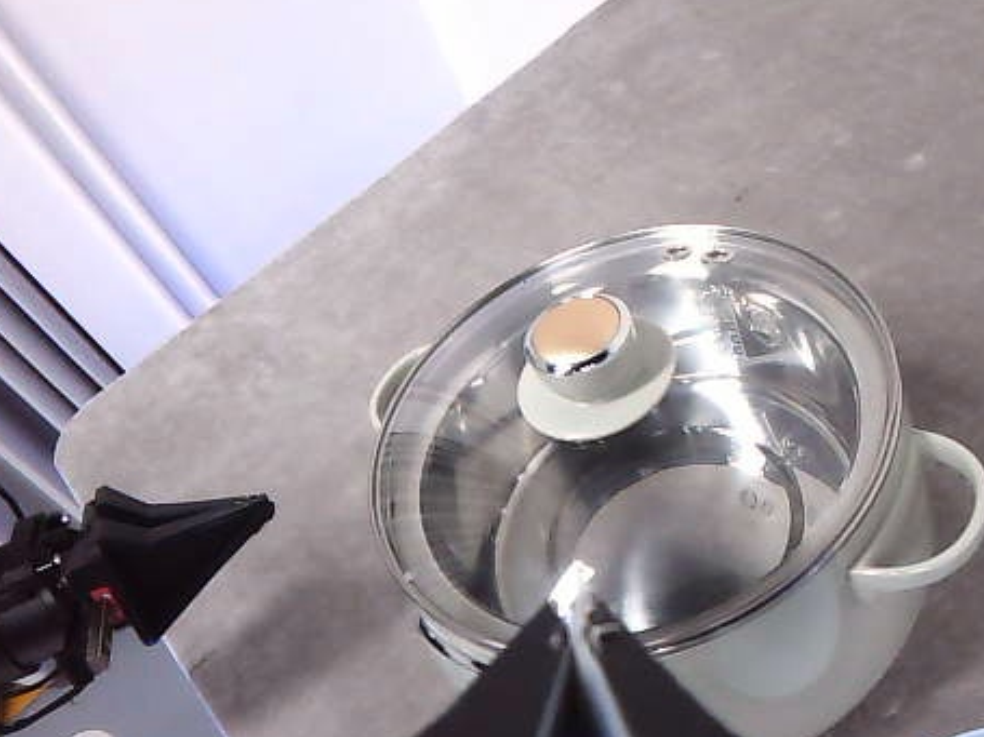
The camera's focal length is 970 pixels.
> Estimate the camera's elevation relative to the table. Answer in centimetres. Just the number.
44.5
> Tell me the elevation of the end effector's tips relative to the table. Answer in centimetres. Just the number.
33.2
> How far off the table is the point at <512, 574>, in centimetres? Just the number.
5.1
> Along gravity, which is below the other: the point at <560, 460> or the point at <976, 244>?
point at <976, 244>
